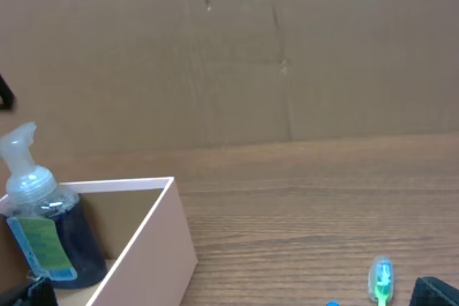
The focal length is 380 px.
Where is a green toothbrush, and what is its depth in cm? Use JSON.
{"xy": [381, 273], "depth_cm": 31.2}
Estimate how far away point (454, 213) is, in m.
0.392
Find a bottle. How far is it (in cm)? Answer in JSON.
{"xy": [44, 216], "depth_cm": 35.1}
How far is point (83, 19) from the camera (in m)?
0.623
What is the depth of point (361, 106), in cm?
57.7
